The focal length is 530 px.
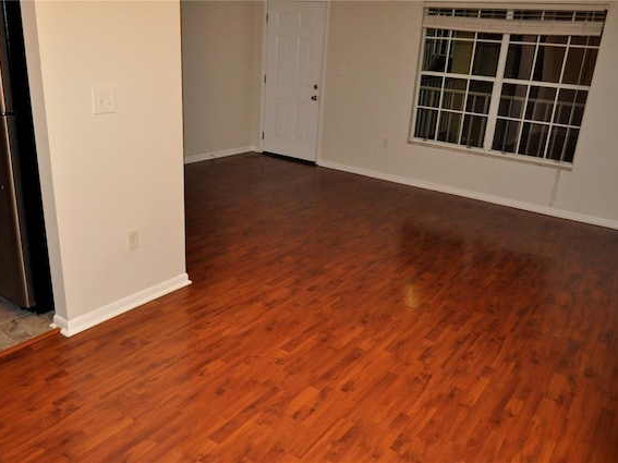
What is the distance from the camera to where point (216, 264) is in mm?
3807

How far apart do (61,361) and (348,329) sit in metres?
1.52

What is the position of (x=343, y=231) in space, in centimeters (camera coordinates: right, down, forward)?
(30, 0, 463)

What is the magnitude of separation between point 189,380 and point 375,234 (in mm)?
2465

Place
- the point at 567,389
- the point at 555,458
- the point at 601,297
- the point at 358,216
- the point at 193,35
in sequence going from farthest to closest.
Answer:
the point at 193,35, the point at 358,216, the point at 601,297, the point at 567,389, the point at 555,458

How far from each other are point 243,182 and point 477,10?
3040mm

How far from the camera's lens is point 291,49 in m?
6.76

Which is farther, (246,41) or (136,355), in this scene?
(246,41)

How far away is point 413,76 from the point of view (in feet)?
19.4

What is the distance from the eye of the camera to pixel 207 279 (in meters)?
3.57

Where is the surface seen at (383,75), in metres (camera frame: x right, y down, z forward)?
(0.86, -1.80, 6.14)

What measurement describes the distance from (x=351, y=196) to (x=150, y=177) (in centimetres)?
294

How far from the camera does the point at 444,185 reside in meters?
6.03

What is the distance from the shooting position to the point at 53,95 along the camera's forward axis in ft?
8.10

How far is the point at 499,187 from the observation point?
5682 millimetres

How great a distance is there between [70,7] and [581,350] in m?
3.19

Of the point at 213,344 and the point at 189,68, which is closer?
the point at 213,344

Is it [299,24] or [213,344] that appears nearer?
[213,344]

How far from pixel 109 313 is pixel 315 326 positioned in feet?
3.88

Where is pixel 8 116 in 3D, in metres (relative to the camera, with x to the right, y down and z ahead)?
(-1.47, -0.56, 2.59)

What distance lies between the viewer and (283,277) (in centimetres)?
368

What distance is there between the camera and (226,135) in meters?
7.00

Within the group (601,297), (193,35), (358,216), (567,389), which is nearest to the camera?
(567,389)
